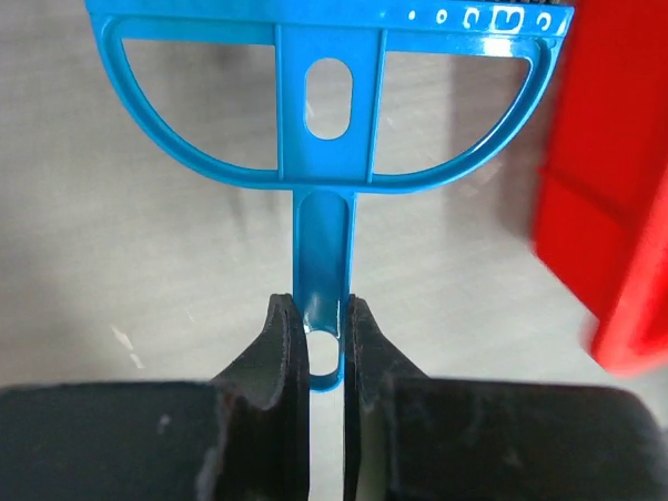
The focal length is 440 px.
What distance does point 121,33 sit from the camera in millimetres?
98

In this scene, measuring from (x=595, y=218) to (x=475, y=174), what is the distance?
5.7 centimetres

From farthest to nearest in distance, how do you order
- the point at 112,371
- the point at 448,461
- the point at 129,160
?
the point at 112,371, the point at 129,160, the point at 448,461

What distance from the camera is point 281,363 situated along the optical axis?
86mm

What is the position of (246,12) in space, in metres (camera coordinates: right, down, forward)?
(-0.019, -0.051, 0.092)

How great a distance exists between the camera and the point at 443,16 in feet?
0.31

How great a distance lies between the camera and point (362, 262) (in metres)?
0.22

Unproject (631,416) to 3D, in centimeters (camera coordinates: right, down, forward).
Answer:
(2.3, 1.3, 3.3)

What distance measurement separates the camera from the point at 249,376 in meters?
0.08

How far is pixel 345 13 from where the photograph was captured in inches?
3.64

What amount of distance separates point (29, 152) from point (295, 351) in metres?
0.13

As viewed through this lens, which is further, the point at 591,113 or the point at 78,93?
the point at 591,113

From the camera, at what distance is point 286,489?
6.5 centimetres

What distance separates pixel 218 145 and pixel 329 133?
45 millimetres

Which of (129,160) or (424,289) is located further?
(424,289)

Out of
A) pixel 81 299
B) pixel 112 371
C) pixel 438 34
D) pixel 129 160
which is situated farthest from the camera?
pixel 112 371

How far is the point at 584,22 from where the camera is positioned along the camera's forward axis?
0.17m

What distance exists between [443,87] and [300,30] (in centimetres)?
10.4

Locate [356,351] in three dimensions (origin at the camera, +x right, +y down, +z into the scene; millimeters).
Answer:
(5, 22, 92)

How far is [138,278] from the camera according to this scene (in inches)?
7.54

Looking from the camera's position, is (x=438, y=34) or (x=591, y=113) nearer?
(x=438, y=34)

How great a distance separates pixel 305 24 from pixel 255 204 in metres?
0.10

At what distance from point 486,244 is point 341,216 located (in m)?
0.14
